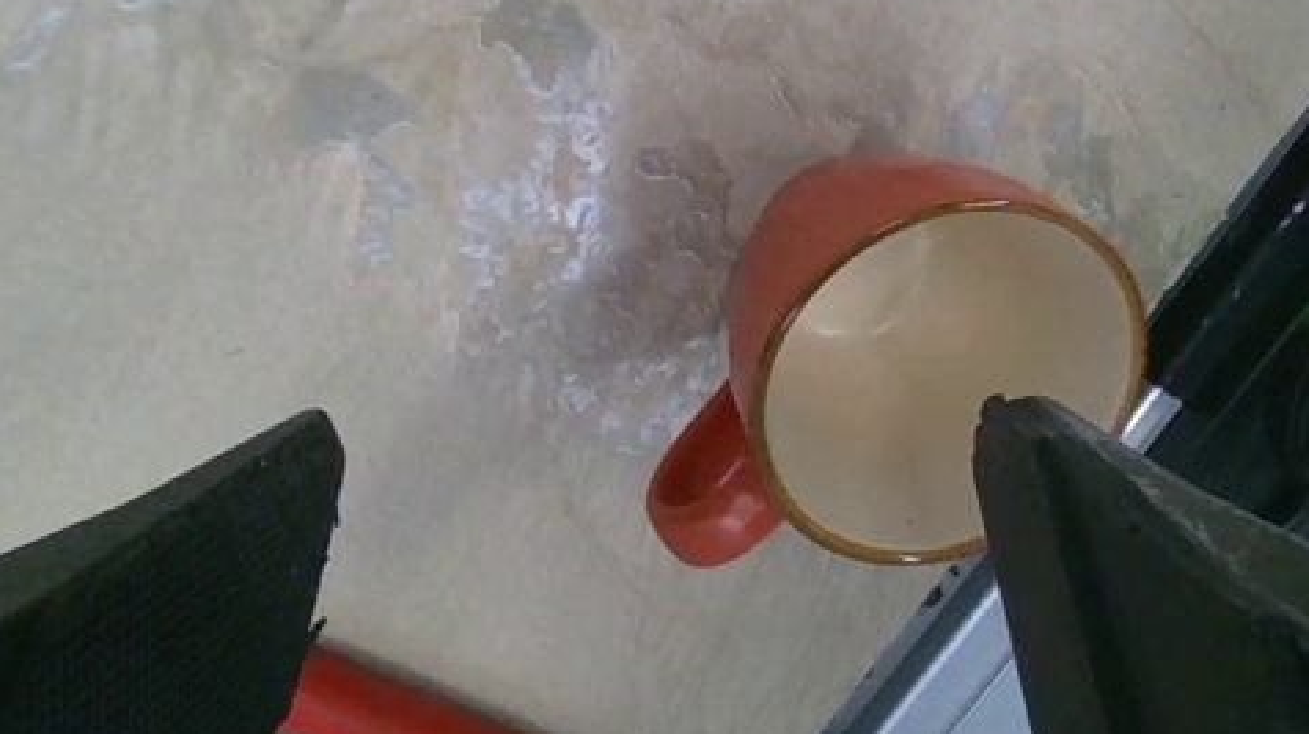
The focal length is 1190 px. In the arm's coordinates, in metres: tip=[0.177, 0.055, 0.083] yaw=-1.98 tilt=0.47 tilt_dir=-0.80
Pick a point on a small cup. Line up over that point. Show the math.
Small cup: pixel (930, 295)
Where the gripper would land: (617, 214)
Error right in the image: about 0.060 m
Error up in the image: about -0.021 m
Image right, in the arm's axes = (cos(yaw), sin(yaw)) = (cos(-1.98), sin(-1.98)) = (-0.398, -0.917)
Image up, in the arm's axes = (-sin(yaw), cos(yaw)) = (0.917, -0.398)
Move = error right * image right + error up * image up = 0.060 * (-0.398, -0.917) + (-0.021) * (0.917, -0.398) = (-0.043, -0.047) m
Target = tip + move = (0.177, 0.055) + (-0.043, -0.047) = (0.134, 0.008) m
Length of the move = sqrt((-0.043)^2 + (-0.047)^2) = 0.064 m
Lined up before moving (within 0.02 m)? 0.064 >= 0.02, so no
